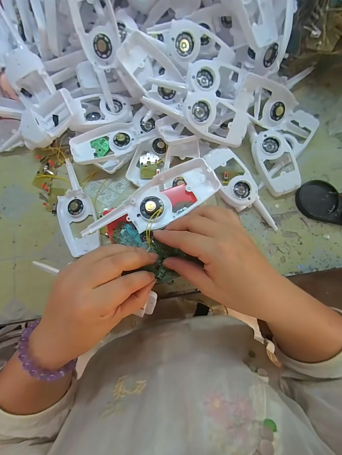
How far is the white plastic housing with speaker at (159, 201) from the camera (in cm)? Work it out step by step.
Endpoints: (84, 236), (199, 157)
Real span ≈ 16.7 cm
Span in pixels = √((199 - 84)² + (236 - 157)²) = 140 px
Focal length ≈ 200 px
Depth = focal length × real span / span in pixels = 200 × 16.7 / 140 = 23.9 cm
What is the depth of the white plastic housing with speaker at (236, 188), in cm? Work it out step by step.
Endpoints: (226, 147), (273, 230)
Real span ≈ 15.9 cm
Span in pixels = √((273 - 226)² + (230 - 147)²) = 95 px
Depth = focal length × real span / span in pixels = 200 × 15.9 / 95 = 33.5 cm
